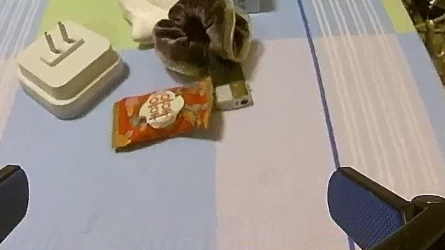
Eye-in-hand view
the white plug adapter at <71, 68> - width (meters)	0.069
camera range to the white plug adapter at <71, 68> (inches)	12.4
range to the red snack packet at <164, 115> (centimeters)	29.2
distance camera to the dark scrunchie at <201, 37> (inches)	12.8
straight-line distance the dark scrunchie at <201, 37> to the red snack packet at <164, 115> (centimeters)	6.6
